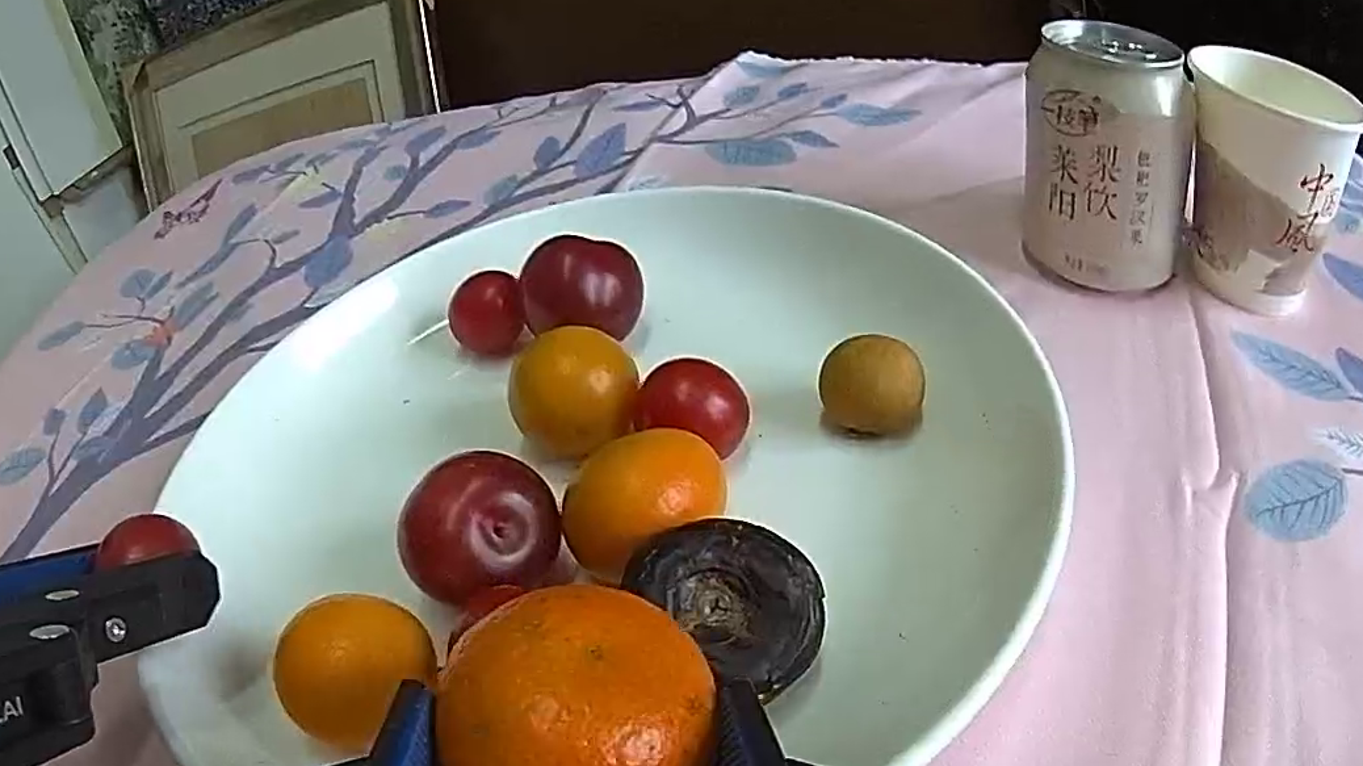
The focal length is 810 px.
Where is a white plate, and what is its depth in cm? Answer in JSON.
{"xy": [935, 535], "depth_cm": 18.5}
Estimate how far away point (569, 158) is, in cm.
40.6
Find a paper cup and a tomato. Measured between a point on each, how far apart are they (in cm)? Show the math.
Paper cup: pixel (1241, 251), depth ≈ 20.5 cm
Tomato: pixel (687, 393), depth ≈ 20.9 cm
Gap across the image ≈ 21.4 cm
Depth gap = 20.9 − 20.5 = 0.4 cm
Total distance = √(gap across the image² + depth gap²) = √(21.4² + 0.4²) = 21.4 cm
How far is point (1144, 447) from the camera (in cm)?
19.4
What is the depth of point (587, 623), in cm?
11.8
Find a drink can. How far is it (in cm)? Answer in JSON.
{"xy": [1110, 103], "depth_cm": 19.7}
